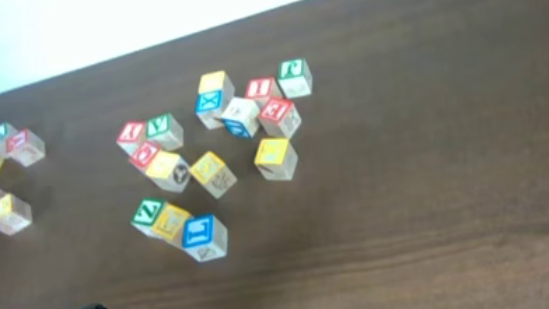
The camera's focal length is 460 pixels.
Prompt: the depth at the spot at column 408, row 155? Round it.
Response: ~17in

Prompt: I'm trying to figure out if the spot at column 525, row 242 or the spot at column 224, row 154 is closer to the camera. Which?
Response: the spot at column 525, row 242

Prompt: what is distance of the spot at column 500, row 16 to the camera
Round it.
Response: ~20in

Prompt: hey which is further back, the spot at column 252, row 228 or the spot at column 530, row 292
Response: the spot at column 252, row 228

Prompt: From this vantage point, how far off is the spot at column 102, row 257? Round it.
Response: ~20in

